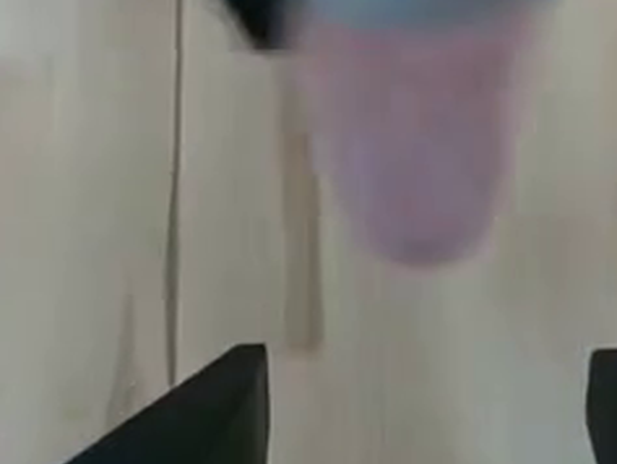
Input: What's the camera's distance to the spot at [87, 405], in inches?
Output: 9.7in from the camera.
Input: Can you see whether the spot at [170, 24] or the spot at [514, 298] is farther from the camera?
Output: It's the spot at [170, 24].
Input: How far away does the spot at [147, 418] sit from the point where this was shot, in inches?
Output: 3.3in.
Input: What's the distance from my viewpoint to the spot at [576, 43], in inches?
Output: Looks like 10.1in.
Input: Less than 4in between the lens and the spot at [37, 439]? Reply YES or NO.
Output: NO
